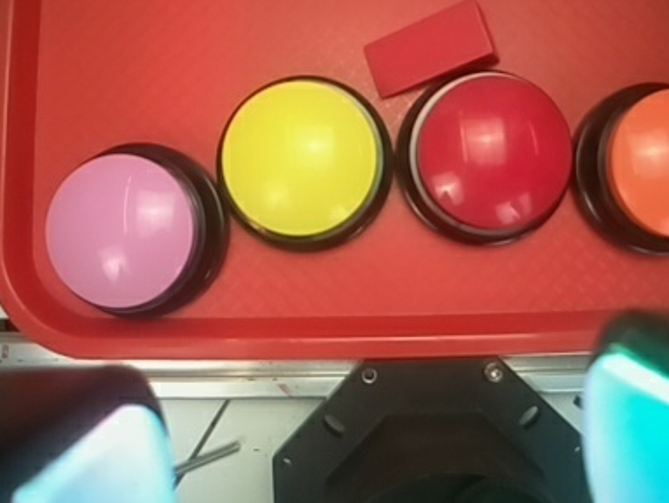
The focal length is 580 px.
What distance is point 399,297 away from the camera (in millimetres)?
295

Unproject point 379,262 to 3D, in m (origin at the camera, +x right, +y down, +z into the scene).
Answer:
(0.023, 0.006, 0.295)

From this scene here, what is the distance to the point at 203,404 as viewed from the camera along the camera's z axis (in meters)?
0.304

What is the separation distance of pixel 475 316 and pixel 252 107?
15.1cm

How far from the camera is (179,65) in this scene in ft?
0.986

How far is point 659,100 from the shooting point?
25.0 cm

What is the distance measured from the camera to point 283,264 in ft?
0.978

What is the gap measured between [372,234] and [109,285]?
126mm

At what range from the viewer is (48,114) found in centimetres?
30.7

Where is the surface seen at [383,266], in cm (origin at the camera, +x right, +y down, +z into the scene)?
(2.4, 0.8, 29.5)

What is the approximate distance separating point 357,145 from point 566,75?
12.1cm

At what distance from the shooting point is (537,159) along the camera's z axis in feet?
0.844

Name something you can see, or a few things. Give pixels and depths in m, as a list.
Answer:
- pink button [126, 229]: 0.265 m
- red button [491, 151]: 0.257 m
- yellow button [303, 161]: 0.261 m
- red flat block [430, 49]: 0.279 m

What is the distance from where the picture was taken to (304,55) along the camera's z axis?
0.295 metres
